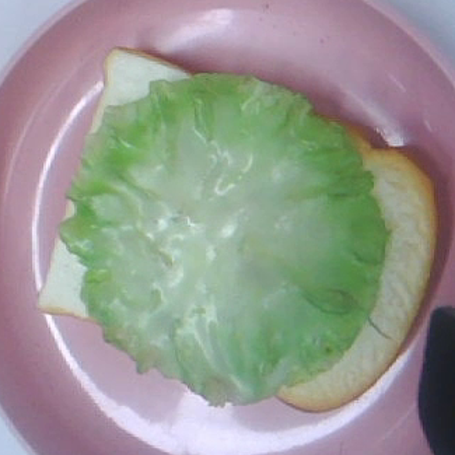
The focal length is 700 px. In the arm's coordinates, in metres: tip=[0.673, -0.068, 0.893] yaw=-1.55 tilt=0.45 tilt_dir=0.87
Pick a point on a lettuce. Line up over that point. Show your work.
Lettuce: at (227, 233)
Going straight down, the gripper lands at: (253, 258)
Offset right in the image ≈ -0.010 m
Offset up in the image ≈ 0.007 m
Image right, in the arm's axes = (cos(yaw), sin(yaw)) = (cos(-1.55), sin(-1.55)) = (0.021, -1.000)
Image up, in the arm's axes = (-sin(yaw), cos(yaw)) = (1.000, 0.021)
Move = offset right × image right + offset up × image up = -0.010 × (0.021, -1.000) + 0.007 × (1.000, 0.021) = (0.007, 0.010) m
New position = tip + move = (0.673, -0.068) + (0.007, 0.010) = (0.680, -0.058) m
Length of the move = √(0.007² + 0.010²) = 0.012 m
Lined up before the move (within 0.02 m)? 0.012 < 0.02, so yes
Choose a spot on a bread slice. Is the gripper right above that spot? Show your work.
Bread slice: at (405, 193)
Going straight down, the gripper lands at: (253, 258)
Offset right in the image ≈ 0.046 m
Offset up in the image ≈ 0.022 m
Image right, in the arm's axes = (cos(yaw), sin(yaw)) = (cos(-1.55), sin(-1.55)) = (0.021, -1.000)
Image up, in the arm's axes = (-sin(yaw), cos(yaw)) = (1.000, 0.021)
Move = offset right × image right + offset up × image up = 0.046 × (0.021, -1.000) + 0.022 × (1.000, 0.021) = (0.023, -0.046) m
New position = tip + move = (0.673, -0.068) + (0.023, -0.046) = (0.696, -0.114) m
Length of the move = √(0.023² + (-0.046)²) = 0.051 m
Lined up (within 0.02 m)? 0.051 ≥ 0.02, so no
